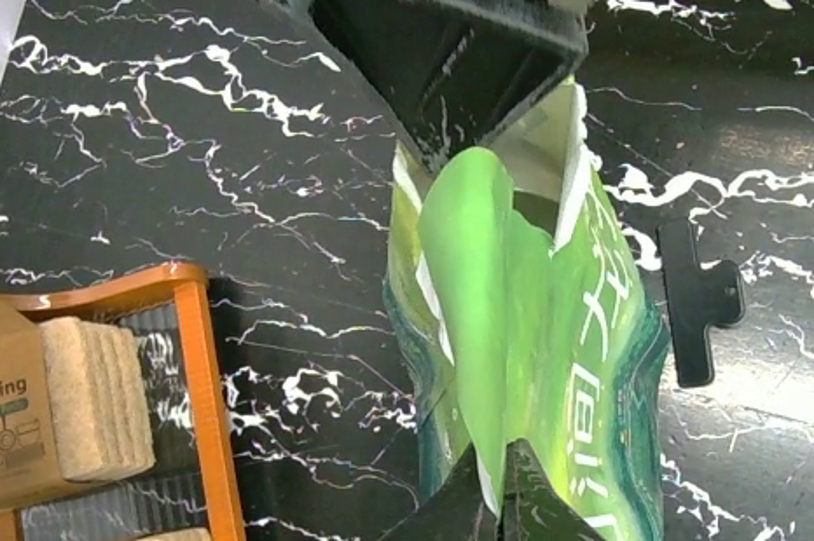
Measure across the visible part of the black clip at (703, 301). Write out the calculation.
Actual size ≈ 4.3 cm
Edge pixels: (668, 306), (743, 296)
Apparent size = √((743 − 668)² + (306 − 296)²) = 76 px
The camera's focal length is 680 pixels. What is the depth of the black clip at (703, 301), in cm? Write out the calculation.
Distance from the camera = focal length × actual size ÷ apparent size = 680 × 4.3 ÷ 76 = 38.5 cm
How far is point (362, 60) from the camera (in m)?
0.17
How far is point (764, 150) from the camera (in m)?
0.41
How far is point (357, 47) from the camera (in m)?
0.17
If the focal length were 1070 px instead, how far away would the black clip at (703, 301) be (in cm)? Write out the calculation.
Distance from the camera = focal length × actual size ÷ apparent size = 1070 × 4.3 ÷ 76 = 60.5 cm
